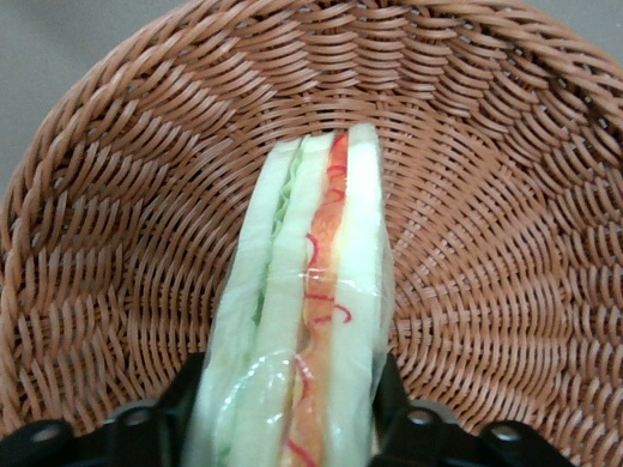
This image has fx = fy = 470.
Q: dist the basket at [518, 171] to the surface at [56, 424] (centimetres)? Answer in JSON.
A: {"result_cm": 19.6}
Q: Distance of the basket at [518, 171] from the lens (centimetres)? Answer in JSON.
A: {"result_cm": 20.8}
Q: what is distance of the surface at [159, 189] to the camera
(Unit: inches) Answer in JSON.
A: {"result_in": 8.3}
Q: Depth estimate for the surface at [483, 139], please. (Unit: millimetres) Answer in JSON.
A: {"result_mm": 207}
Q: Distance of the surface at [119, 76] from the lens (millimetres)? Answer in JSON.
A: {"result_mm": 171}
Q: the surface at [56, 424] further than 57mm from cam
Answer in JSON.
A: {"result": true}
